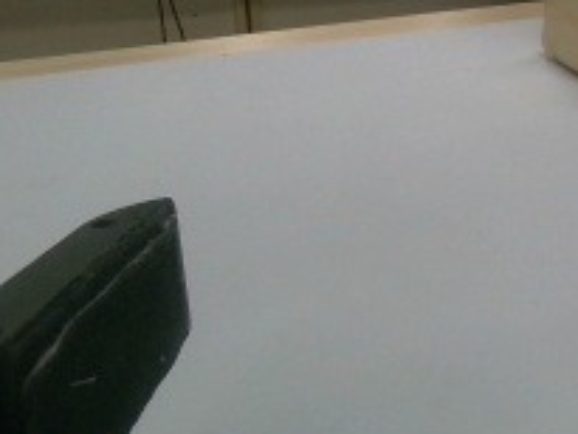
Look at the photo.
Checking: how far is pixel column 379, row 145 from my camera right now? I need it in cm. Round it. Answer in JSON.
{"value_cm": 35}
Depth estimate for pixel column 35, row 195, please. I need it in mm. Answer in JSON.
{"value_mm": 327}
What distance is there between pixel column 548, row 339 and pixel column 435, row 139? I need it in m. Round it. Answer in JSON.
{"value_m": 0.16}
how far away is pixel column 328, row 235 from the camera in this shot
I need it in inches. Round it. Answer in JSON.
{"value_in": 11}
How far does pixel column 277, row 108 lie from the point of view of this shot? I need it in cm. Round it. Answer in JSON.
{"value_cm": 39}
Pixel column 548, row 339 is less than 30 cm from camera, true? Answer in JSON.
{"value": true}
